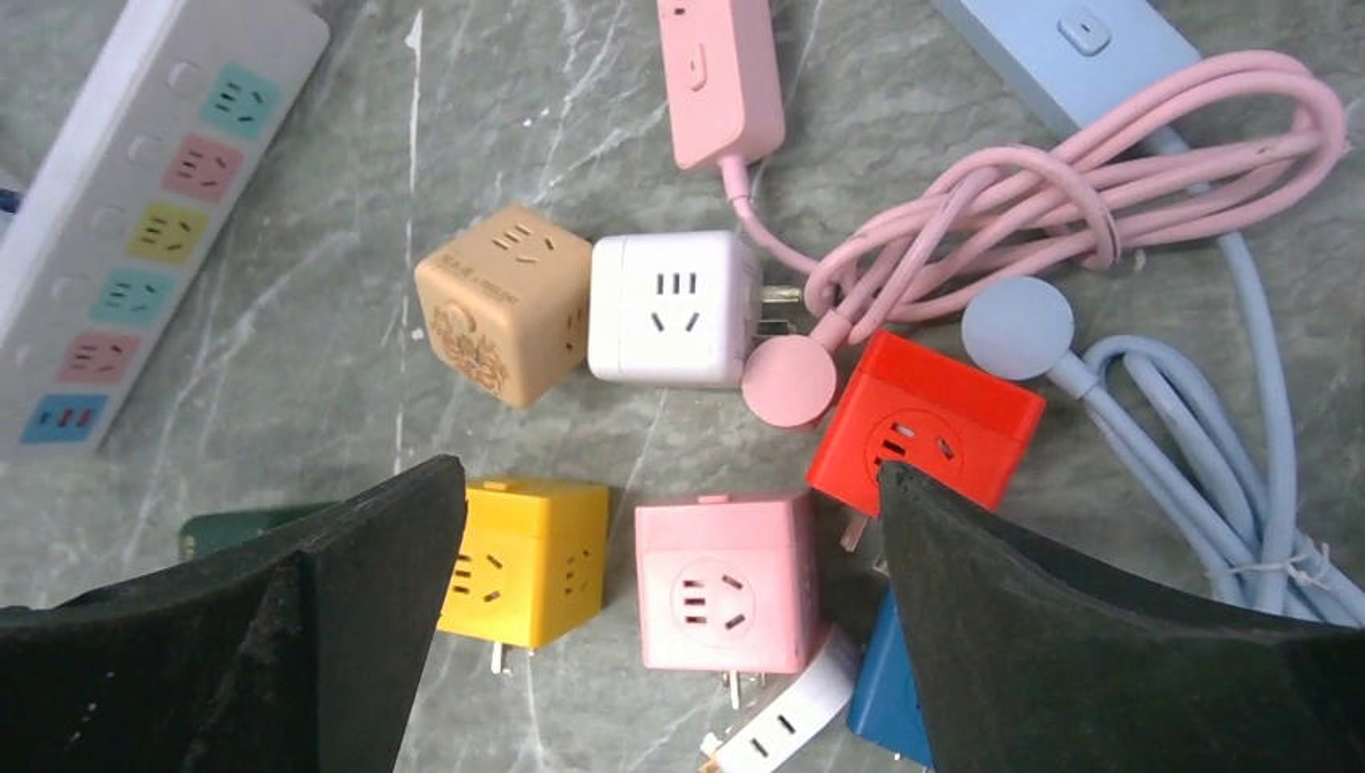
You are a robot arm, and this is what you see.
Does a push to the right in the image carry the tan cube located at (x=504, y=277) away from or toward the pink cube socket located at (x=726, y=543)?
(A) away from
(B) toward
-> (B)
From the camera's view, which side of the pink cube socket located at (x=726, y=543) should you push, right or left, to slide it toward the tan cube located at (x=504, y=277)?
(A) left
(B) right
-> (B)
